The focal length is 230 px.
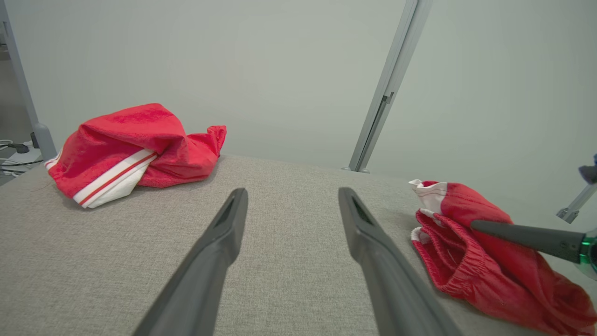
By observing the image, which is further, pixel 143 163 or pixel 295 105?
pixel 295 105

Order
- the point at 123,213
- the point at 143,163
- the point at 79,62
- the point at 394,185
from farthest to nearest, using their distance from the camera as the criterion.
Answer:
the point at 79,62
the point at 394,185
the point at 143,163
the point at 123,213

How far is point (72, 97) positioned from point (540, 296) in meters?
0.965

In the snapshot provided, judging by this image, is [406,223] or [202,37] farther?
[202,37]

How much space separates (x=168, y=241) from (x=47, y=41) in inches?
27.25

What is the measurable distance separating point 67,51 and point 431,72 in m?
0.971

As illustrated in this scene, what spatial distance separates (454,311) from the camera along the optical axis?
21.5cm

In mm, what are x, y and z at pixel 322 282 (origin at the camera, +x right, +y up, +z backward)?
(23, -113, -220)

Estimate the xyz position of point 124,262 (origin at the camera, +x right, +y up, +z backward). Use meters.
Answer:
(-0.155, -0.088, -0.201)

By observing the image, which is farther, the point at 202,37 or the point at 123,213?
the point at 202,37

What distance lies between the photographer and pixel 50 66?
559mm

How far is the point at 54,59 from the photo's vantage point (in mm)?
553

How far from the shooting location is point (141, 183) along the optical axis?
0.281 meters

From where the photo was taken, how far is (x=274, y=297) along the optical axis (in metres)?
0.199

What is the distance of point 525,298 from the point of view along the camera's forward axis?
0.188 meters

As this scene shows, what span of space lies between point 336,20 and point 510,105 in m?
0.616

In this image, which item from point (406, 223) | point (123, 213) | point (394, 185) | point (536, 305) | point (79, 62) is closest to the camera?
point (536, 305)

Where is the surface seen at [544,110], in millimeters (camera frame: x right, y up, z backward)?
(811, 174, -722)

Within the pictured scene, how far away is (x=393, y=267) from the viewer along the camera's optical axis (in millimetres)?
65

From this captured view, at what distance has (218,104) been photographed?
65.0cm

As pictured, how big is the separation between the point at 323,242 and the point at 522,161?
0.963 m

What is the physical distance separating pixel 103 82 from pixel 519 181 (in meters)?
1.418

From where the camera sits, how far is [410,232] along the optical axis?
30.9 cm
